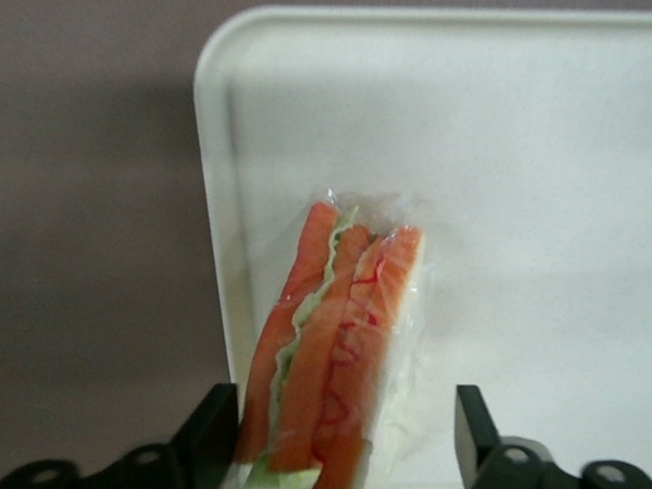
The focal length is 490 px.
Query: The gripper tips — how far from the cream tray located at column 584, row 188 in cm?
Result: 13.9 cm
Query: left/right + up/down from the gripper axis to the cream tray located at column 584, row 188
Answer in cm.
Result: 10.2 cm to the right, 6.7 cm up
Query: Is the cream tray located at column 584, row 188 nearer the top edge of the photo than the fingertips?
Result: yes
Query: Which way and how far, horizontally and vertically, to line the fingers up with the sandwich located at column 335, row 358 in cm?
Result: 0.5 cm to the left, 1.4 cm up
